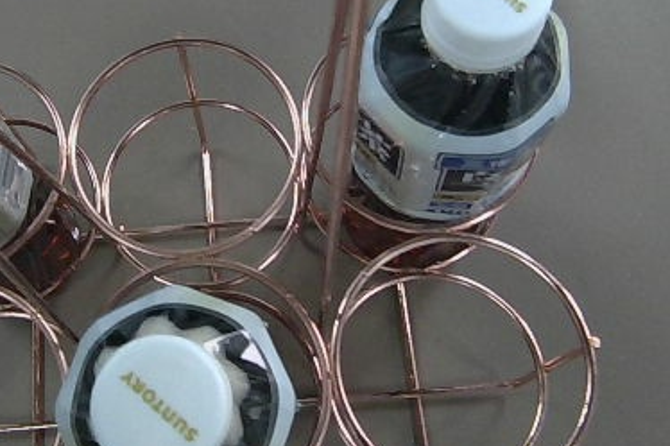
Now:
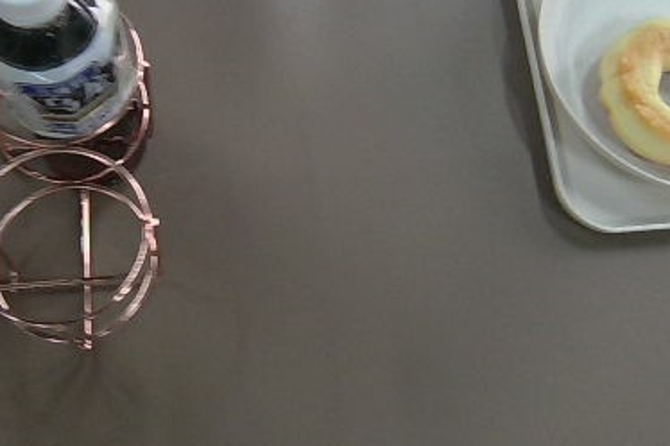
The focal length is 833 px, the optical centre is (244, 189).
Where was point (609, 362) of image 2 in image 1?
out of view
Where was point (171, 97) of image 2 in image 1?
hidden
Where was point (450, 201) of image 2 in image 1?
out of view
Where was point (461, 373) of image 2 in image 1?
out of view
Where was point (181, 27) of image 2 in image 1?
hidden
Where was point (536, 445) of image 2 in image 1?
out of view
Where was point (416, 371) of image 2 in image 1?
out of view
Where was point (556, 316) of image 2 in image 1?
out of view
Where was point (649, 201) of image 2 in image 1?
out of view
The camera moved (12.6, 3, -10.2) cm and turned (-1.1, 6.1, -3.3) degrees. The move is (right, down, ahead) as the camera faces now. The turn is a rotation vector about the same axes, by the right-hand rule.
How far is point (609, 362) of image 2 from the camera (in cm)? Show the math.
Match in image 1: out of view, so can't triangulate
Depth ~ 50.3 cm
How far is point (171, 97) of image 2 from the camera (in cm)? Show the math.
Match in image 1: hidden, so can't triangulate
Depth ~ 53.7 cm
